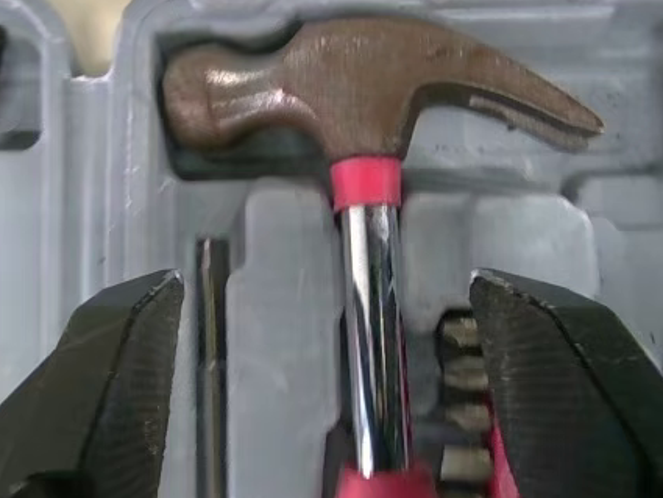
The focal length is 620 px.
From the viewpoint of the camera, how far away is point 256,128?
0.380ft

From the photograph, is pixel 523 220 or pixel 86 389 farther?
pixel 523 220

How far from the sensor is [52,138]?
0.358 ft

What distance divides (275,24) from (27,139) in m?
0.05

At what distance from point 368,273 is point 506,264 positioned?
2.5cm

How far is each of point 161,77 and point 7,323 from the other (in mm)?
54

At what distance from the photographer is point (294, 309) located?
11.3cm

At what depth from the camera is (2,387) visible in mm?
107

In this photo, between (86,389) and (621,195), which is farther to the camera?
(621,195)

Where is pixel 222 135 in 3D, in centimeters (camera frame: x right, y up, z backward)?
(-2.1, 2.2, -11.5)

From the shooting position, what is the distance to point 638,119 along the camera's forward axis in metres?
0.13

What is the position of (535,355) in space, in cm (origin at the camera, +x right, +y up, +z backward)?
(2.8, -1.5, -8.8)

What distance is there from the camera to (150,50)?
0.366ft

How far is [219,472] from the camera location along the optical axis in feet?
0.37

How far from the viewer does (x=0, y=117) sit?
113mm

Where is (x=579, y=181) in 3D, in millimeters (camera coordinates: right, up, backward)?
(47, 13, -122)

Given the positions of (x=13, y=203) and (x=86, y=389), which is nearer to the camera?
(x=86, y=389)

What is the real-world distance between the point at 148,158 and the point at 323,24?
0.134 feet

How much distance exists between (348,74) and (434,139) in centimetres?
2.2

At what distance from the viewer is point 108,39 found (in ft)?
0.41

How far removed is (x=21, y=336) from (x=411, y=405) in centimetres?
7.3
